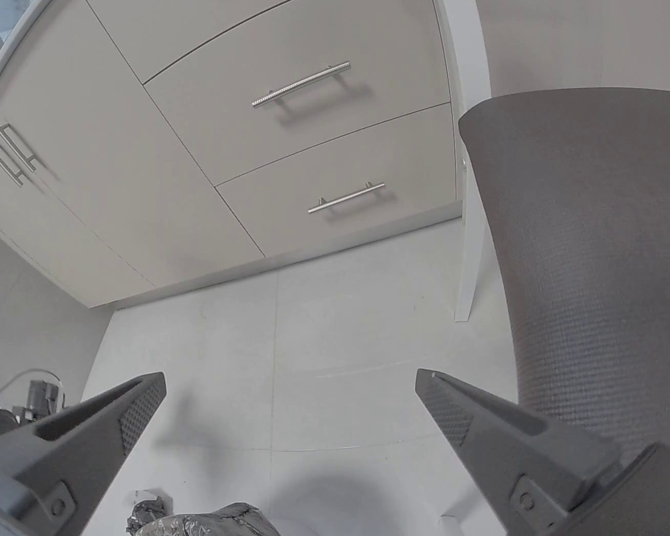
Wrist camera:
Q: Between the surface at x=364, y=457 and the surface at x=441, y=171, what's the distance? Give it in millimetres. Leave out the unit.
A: 538
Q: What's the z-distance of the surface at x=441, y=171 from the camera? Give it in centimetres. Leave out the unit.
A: 49.0
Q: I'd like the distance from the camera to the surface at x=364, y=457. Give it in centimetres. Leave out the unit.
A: 41.6
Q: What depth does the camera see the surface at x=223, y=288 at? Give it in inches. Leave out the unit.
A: 29.9
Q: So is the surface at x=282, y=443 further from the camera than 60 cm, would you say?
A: nope
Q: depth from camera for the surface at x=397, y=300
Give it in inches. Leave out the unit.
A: 23.1
